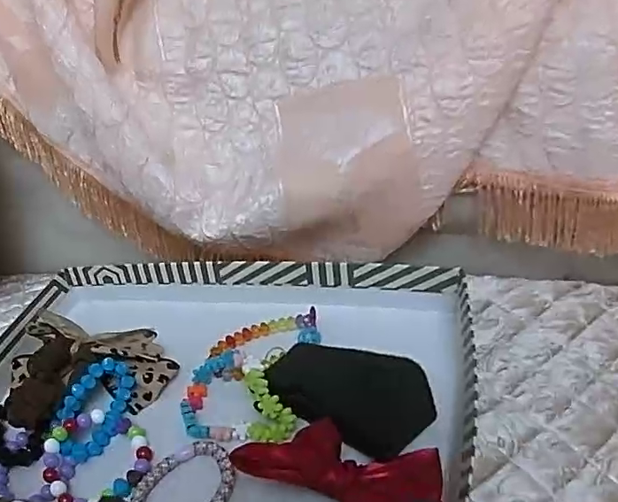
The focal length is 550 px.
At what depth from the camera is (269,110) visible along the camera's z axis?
1.350 feet

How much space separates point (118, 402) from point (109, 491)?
68 mm

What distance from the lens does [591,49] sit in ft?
1.07

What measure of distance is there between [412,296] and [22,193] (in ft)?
1.40

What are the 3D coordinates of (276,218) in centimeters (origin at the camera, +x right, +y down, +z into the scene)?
(-2.3, -2.4, 40.0)

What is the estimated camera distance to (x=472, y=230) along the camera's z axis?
402 millimetres

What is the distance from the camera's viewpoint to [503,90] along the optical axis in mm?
344

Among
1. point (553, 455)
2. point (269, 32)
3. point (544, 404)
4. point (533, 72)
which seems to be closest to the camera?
point (553, 455)

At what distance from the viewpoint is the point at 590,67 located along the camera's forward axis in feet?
1.08

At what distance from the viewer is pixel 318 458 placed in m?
0.25

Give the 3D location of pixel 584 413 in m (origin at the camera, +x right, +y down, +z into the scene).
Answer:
(0.166, 0.088, 0.282)

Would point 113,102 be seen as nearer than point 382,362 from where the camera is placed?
No

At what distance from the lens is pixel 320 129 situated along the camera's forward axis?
0.39m

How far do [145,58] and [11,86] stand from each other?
14.5 cm

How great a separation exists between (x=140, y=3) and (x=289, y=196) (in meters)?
0.24

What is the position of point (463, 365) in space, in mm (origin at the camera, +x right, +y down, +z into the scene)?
(92, 65, 308)

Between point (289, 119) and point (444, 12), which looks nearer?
point (444, 12)

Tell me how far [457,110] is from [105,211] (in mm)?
329

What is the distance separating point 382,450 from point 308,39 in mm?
301

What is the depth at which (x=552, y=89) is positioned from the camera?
1.115 feet

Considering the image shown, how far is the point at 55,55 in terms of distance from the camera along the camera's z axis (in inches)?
15.29

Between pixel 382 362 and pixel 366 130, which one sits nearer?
pixel 382 362

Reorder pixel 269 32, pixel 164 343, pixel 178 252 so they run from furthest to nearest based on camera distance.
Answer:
pixel 178 252 → pixel 269 32 → pixel 164 343
